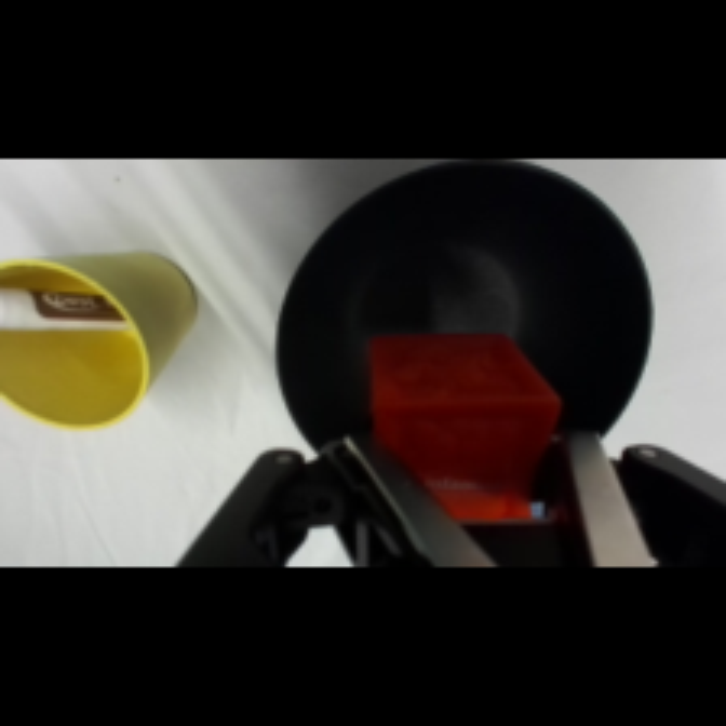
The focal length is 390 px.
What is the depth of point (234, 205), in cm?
22.1
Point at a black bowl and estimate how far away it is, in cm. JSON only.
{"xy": [325, 309], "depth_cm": 21.8}
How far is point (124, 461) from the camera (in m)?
0.292
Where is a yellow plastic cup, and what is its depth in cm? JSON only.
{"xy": [89, 341], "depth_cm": 23.7}
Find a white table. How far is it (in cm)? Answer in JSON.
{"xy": [196, 487], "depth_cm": 30.1}
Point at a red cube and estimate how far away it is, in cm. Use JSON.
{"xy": [461, 406], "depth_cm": 10.9}
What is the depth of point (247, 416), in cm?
27.5
